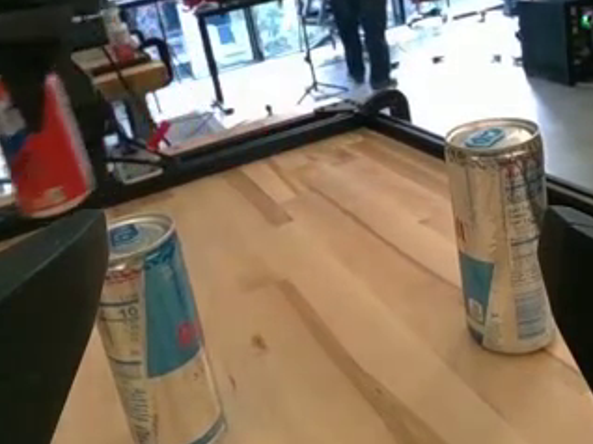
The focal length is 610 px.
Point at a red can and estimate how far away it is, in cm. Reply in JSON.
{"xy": [45, 153], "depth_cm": 50.1}
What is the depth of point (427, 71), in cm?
414.6
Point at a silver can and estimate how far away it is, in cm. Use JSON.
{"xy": [493, 148], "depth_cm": 32.6}
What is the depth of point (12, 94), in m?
0.464
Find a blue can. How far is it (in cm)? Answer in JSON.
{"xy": [150, 321], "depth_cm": 29.4}
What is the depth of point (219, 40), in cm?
415.9
